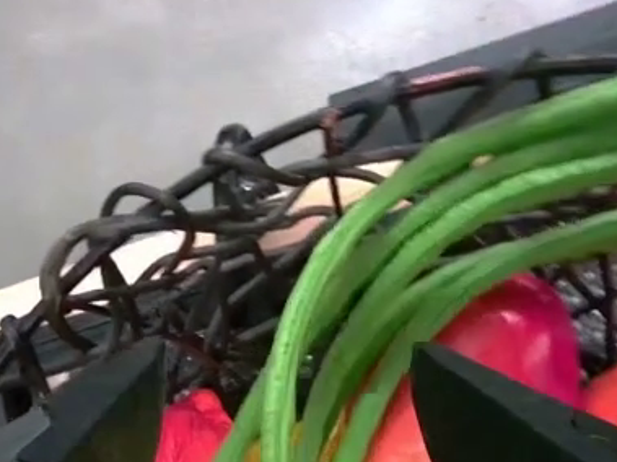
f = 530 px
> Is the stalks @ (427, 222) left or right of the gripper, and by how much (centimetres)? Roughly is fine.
4 cm to the right
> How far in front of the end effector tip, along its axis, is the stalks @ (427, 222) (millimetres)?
53 mm
